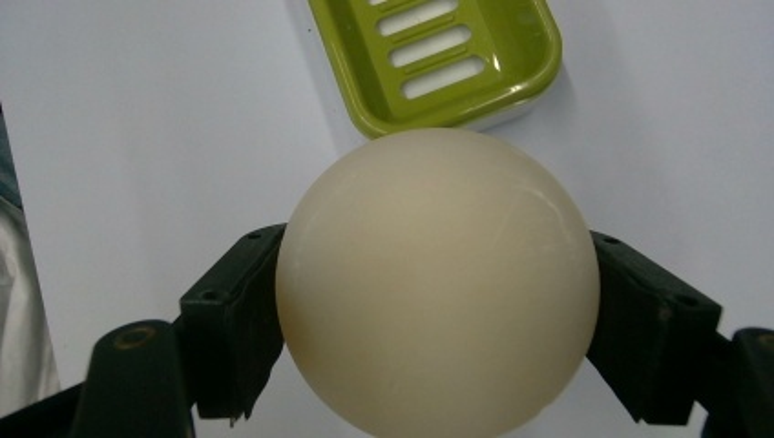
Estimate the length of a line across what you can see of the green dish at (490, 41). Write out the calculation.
True size ≈ 9.3 cm
Opposite edges: (333, 68), (557, 68)
Size in pixels = 557 − 333 = 224 px
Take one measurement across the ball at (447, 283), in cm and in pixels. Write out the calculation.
True size ≈ 6.2 cm
Opposite edges: (276, 283), (597, 283)
Size in pixels = 597 − 276 = 321 px
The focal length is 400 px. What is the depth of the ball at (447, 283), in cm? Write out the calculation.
Distance from the camera = focal length × true size ÷ size in pixels = 400 × 6.2 ÷ 321 = 7.7 cm
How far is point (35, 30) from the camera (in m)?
0.22
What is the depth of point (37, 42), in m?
0.22
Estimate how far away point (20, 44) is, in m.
0.22
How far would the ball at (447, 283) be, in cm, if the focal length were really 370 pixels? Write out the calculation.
Distance from the camera = focal length × true size ÷ size in pixels = 370 × 6.2 ÷ 321 = 7.1 cm
